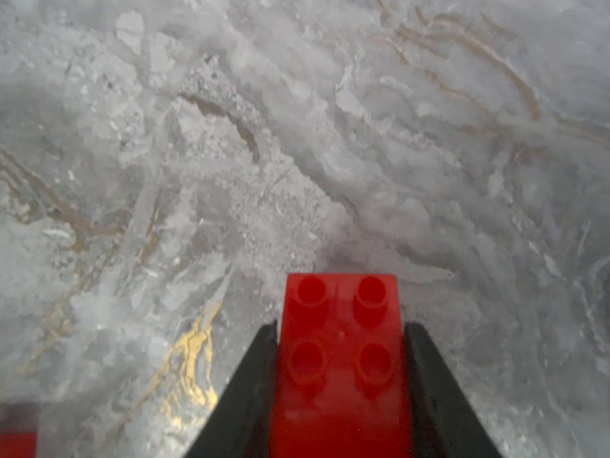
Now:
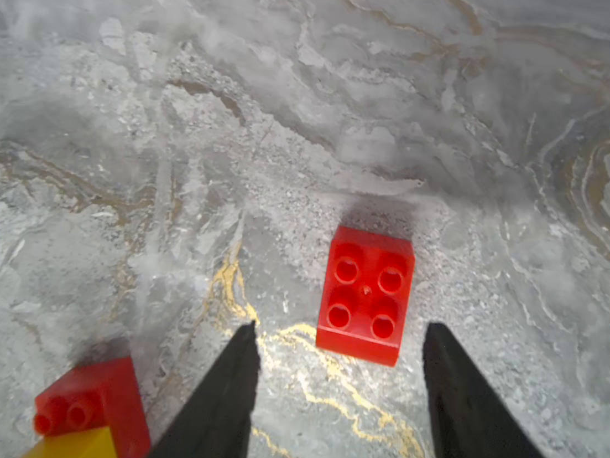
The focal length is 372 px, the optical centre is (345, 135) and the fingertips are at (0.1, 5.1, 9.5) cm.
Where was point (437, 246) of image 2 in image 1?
[460, 358]
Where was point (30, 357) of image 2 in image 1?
out of view
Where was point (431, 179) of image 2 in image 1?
[464, 273]
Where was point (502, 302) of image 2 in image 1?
[531, 448]
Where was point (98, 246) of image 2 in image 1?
[38, 272]
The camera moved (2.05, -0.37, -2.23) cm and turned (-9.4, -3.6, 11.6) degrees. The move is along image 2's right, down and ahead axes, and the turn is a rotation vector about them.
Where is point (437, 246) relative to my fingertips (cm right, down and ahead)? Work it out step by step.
In image 1: (460, 358)
Lens distortion: small
Corrected for the turn = (460, 358) rotated by (9.4, 3.6, -11.6) degrees = (511, 259)
Shift in x = 511 − 437 = 74 px
Pixels from centre = 511 − 345 = 166 px
Depth = (focal length × move right − pixels from centre × move ahead) / shift = (372 × 2.05 − 166 × (-2.23)) / 74 = (762.6 − (-370.18)) / 74 = 1132.78 / 74 = 15.3 cm
Right of the camera ≈ 3.8 cm
Down from the camera ≈ 4.3 cm
Offset = (right, down, depth) − fingertips = (3.8, 4.3, 15.3) − (0.1, 5.1, 9.5) = (3.7, -0.8, 5.8) cm
Is that point where the fingertips would close? no
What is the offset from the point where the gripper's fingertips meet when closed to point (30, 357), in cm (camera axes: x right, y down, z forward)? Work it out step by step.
In image 1: out of view, so can't triangulate
Depth ≈ 17.6 cm
Right of the camera ≈ -14.9 cm
Down from the camera ≈ 9.8 cm
Offset = (right, down, depth) − fingertips = (-14.9, 9.8, 17.6) − (0.1, 5.1, 9.5) = (-15.0, 4.7, 8.1) cm
Is that point where the fingertips would close? no
